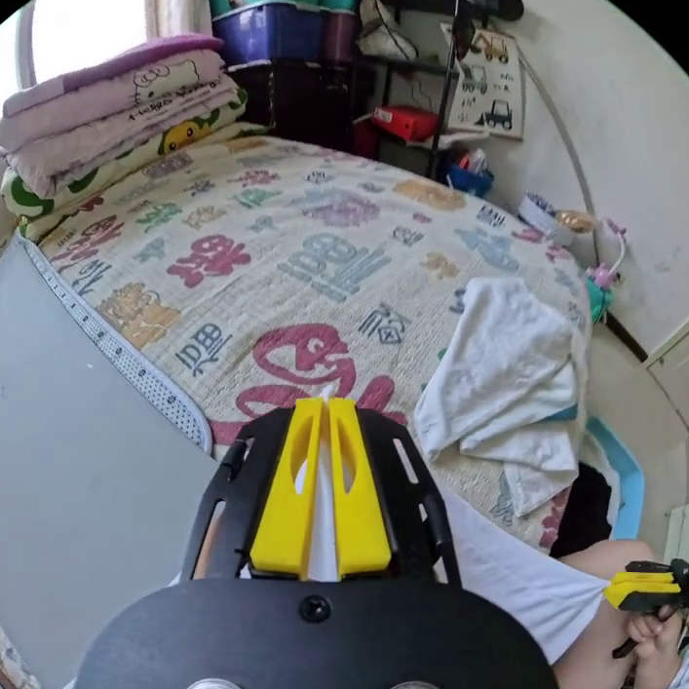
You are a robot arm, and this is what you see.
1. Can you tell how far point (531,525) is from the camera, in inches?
11.0
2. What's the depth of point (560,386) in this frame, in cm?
37.0
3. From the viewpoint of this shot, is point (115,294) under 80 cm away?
Yes.
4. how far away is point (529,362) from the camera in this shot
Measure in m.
0.371
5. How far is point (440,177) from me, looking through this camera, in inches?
58.7
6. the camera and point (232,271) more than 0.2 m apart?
Yes.
